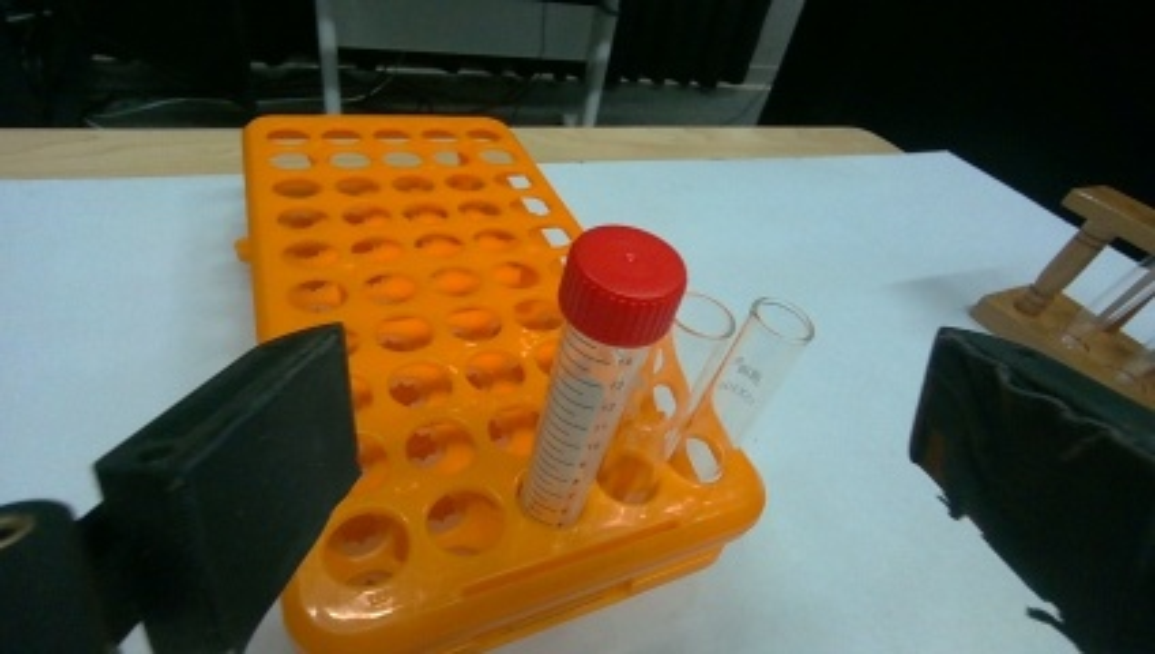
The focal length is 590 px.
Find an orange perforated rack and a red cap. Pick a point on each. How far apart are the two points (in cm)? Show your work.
Orange perforated rack: pixel (415, 227), depth ≈ 22.7 cm
Red cap: pixel (622, 279), depth ≈ 9.6 cm
Offset in the image plane ≈ 7.6 cm
Depth offset = 22.7 − 9.6 = 13.1 cm
Straight-line distance = √(offset in the image plane² + depth offset²) = √(7.6² + 13.1²) = 15.1 cm
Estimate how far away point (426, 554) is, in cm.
13.3
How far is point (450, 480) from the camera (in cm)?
14.9
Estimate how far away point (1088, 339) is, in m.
0.326
